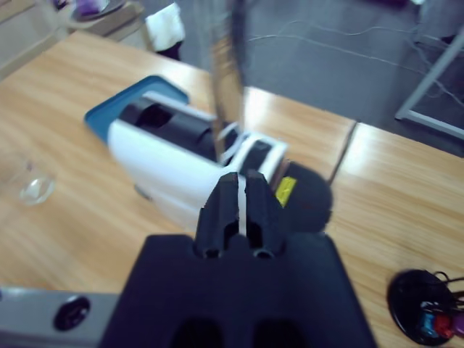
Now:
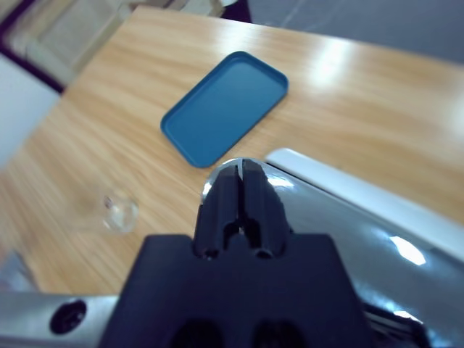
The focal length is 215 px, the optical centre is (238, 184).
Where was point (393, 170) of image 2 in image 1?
hidden
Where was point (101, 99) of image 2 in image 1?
[28, 97]
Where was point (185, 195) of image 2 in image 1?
[102, 171]
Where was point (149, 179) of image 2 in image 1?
[69, 160]
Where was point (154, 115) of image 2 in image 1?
[79, 112]
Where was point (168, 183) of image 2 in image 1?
[87, 163]
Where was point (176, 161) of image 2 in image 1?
[97, 146]
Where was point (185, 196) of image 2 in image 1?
[102, 172]
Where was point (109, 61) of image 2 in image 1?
[41, 68]
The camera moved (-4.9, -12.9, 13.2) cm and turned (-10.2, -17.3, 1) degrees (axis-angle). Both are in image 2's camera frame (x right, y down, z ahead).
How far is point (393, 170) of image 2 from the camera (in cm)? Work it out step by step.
Match in image 1: hidden, so can't triangulate
Depth by eye ≈ 29.7 cm
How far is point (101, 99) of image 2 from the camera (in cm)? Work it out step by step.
Match in image 1: (28, 97)
Lens distortion: too large to triangulate
Depth by eye ≈ 53.3 cm
